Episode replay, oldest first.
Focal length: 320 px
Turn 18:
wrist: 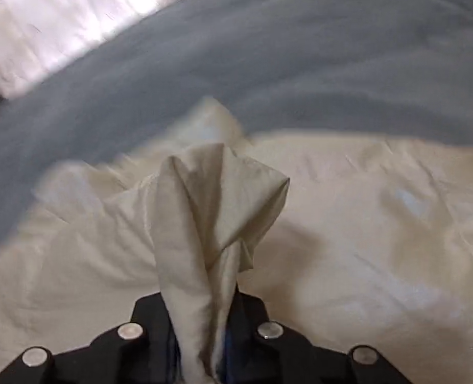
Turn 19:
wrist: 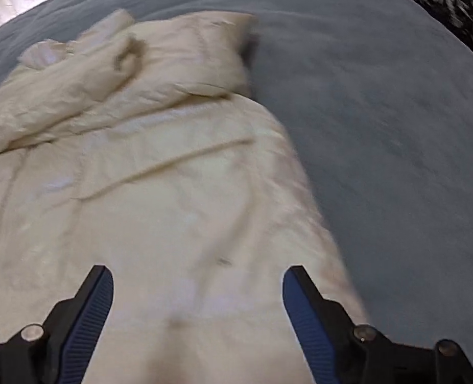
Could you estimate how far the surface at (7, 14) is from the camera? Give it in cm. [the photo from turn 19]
105.0 cm.
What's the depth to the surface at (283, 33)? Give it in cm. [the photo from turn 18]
43.8 cm.
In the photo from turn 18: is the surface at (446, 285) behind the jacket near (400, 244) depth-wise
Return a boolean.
False
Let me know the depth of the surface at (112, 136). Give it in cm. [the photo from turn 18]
43.7 cm.
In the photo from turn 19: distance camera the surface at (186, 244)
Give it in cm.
21.2 cm.
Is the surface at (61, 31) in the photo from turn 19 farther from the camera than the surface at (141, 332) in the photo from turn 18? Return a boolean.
True
